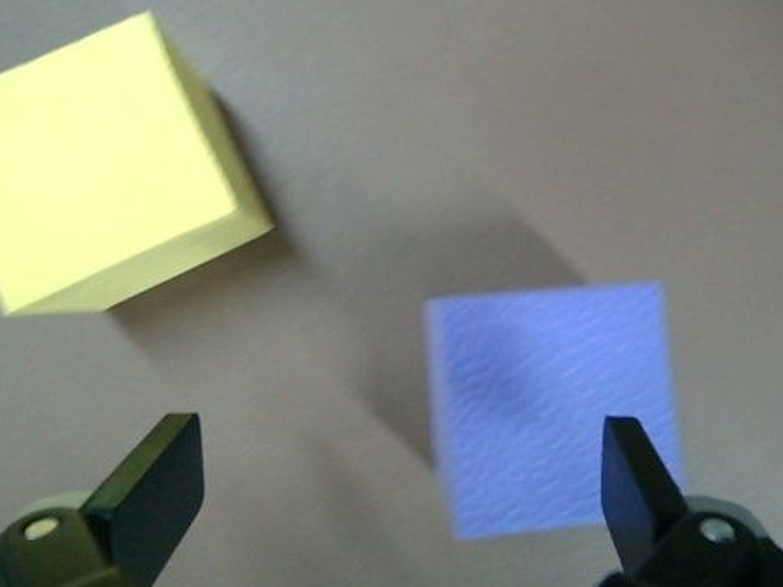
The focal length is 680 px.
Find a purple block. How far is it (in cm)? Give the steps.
Location: (530, 366)
Endpoints: (539, 290), (565, 527)
Apparent span = sqrt((565 - 539)^2 + (527 - 290)^2) = 238 px
Real span ≈ 6.1 cm
Distance from the camera = focal length * real span / apparent span = 680 * 6.1 / 238 = 17.4 cm
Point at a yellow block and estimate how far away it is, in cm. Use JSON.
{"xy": [91, 159], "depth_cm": 17.6}
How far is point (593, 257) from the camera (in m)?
0.244
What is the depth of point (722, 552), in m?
0.099
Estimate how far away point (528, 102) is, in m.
0.250
